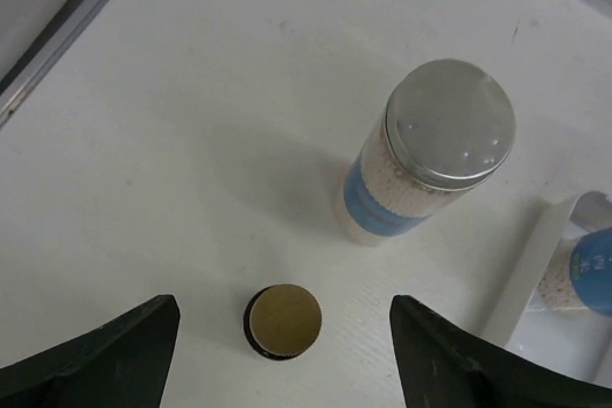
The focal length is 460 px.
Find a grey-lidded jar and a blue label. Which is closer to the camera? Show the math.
Grey-lidded jar: at (443, 133), depth ≈ 19.8 cm
Blue label: at (602, 279), depth ≈ 27.8 cm
Depths: 19.8 < 27.8
Answer: grey-lidded jar
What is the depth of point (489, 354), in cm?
9.2
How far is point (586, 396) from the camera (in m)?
0.066
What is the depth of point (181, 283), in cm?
32.4
